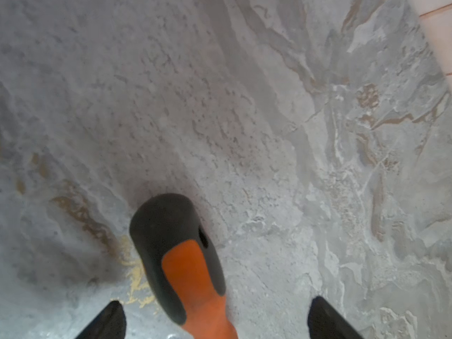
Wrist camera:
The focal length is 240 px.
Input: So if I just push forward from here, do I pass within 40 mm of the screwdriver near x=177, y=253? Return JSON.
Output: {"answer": true}
